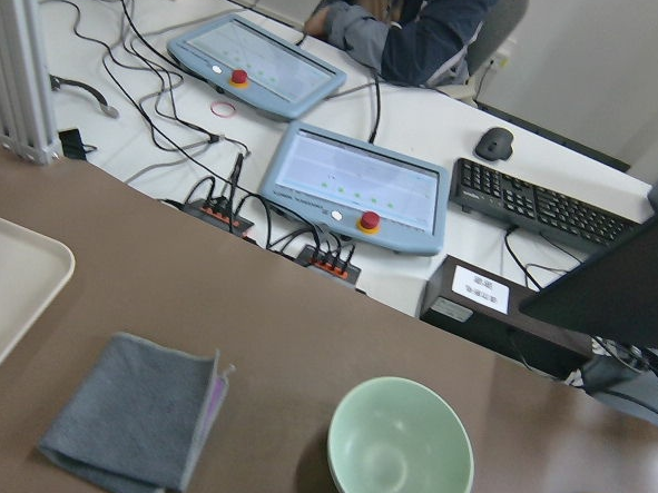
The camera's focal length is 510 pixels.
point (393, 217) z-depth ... 0.82 m
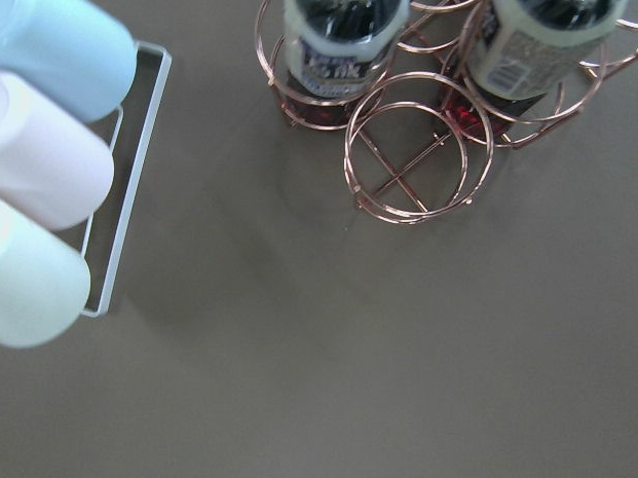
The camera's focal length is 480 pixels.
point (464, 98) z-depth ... 0.33 m
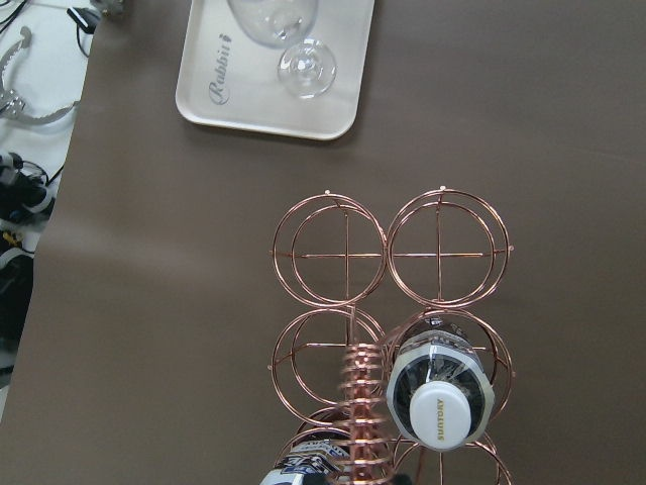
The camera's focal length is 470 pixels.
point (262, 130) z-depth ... 0.58 m
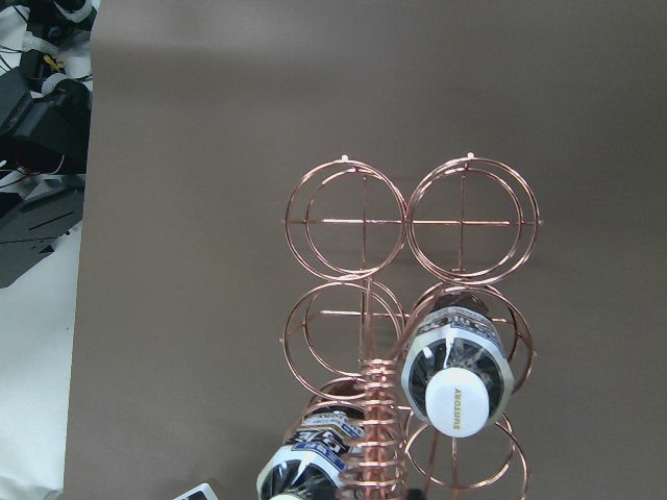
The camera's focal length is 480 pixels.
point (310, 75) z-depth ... 0.52 m
